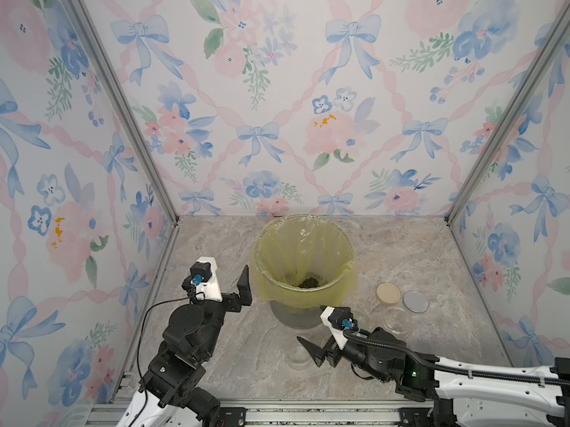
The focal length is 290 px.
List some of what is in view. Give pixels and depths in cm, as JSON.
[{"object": "beige round jar lid", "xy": [387, 293], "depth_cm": 99.2}, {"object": "yellow plastic bin liner", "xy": [314, 254], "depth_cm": 89.6}]
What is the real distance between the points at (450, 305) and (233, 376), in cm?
74.0
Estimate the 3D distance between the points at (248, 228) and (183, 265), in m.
0.291
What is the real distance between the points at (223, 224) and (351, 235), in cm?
53.2
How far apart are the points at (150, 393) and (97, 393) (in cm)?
47.8
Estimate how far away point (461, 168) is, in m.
1.083
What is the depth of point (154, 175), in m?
1.069
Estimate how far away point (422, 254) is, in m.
1.120
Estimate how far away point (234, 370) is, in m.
0.850
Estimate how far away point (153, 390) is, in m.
0.482
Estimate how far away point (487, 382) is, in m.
0.487
